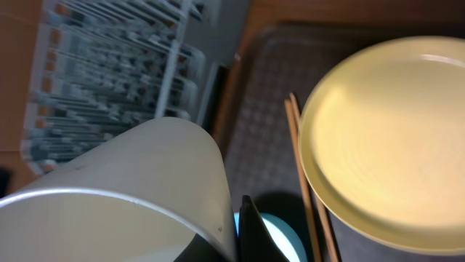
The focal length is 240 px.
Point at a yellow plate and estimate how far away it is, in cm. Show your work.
Location: (381, 142)
Opposite edges: (382, 43), (382, 242)
Span in pixels = 242 - 43 = 199 px
True span ≈ 18.7 cm
Distance = focal length × true span / span in pixels = 240 × 18.7 / 199 = 22.6 cm
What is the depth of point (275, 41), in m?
0.308
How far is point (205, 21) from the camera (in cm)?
28.9
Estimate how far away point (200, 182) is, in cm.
8.4
